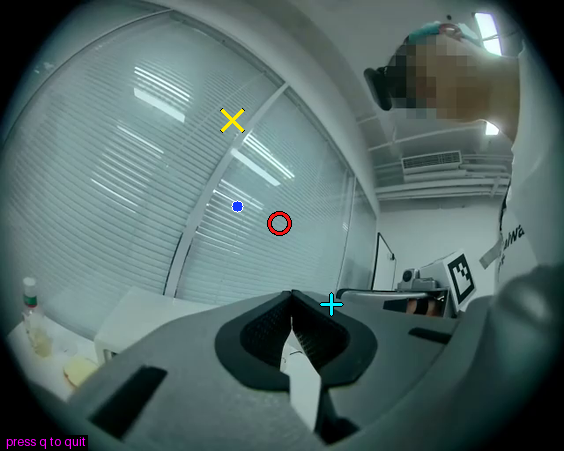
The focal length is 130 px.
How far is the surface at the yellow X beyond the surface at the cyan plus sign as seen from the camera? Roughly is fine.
About 0.38 m.

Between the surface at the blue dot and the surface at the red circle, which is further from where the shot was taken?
Looks like the surface at the red circle.

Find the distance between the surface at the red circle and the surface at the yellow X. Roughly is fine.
Roughly 0.52 m in a straight line.

